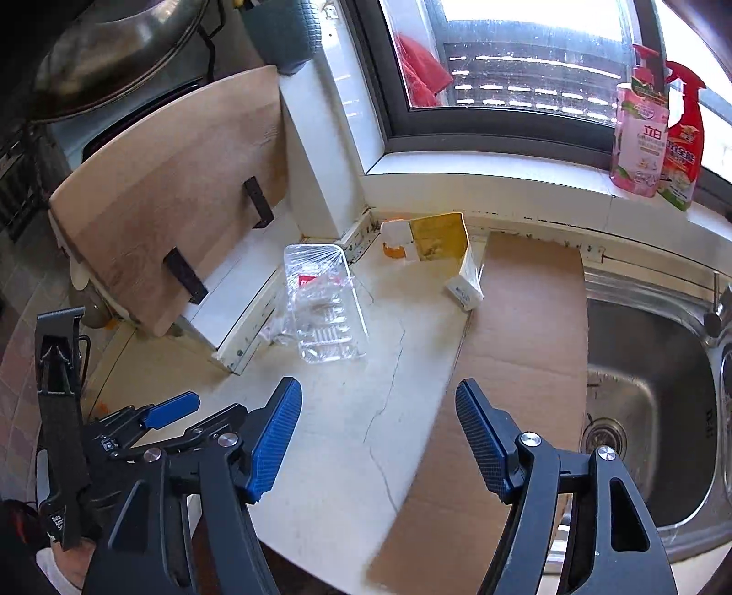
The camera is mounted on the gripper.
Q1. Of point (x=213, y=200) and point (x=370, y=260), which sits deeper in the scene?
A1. Point (x=370, y=260), I'd say.

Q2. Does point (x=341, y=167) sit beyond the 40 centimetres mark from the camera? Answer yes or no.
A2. yes

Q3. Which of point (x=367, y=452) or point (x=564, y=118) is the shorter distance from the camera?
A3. That's point (x=367, y=452).

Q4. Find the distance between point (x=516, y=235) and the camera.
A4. I'd estimate 47.2 centimetres.

